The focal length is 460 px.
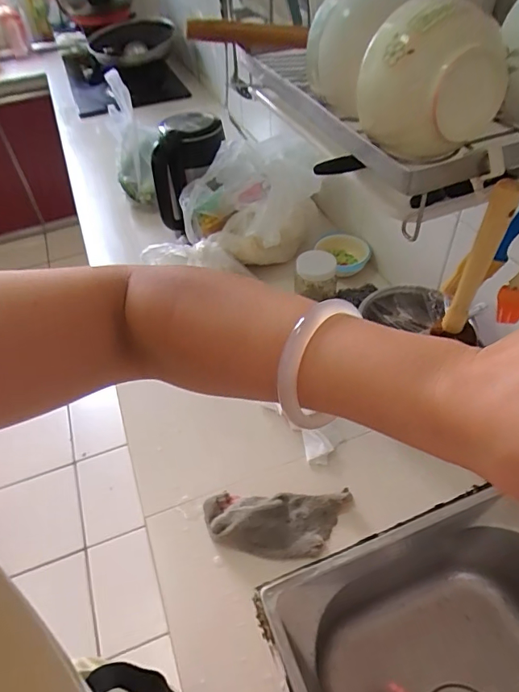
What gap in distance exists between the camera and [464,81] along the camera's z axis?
12.51 inches

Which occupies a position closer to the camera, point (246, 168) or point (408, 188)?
point (408, 188)

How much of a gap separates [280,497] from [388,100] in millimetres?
472

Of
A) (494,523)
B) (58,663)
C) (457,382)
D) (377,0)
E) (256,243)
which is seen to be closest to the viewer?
(457,382)

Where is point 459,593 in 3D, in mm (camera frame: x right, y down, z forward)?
(300, 371, 697)

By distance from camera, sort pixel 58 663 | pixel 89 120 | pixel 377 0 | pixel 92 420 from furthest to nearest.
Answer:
pixel 89 120, pixel 92 420, pixel 377 0, pixel 58 663

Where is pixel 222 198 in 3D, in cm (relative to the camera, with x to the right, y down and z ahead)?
(-6.9, -27.2, 86.0)

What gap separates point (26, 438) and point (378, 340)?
4.954 feet

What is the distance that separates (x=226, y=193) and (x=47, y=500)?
1.11 meters

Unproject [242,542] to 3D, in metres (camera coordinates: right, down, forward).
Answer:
(-0.021, 0.243, 0.575)

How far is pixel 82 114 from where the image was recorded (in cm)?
186.9

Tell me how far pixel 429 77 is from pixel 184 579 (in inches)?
22.35

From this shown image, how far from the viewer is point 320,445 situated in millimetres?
668

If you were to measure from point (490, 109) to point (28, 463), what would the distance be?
1557 mm

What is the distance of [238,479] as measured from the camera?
25.72 inches

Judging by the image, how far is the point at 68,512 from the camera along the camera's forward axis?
4.609 feet

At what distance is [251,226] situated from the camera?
0.89 metres

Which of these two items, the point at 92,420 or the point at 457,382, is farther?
the point at 92,420

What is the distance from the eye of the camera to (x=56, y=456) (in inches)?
59.45

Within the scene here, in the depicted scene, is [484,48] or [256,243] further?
[256,243]

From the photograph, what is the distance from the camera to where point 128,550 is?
1329 mm

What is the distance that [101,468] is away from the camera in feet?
4.96

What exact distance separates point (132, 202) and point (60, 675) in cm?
110.5
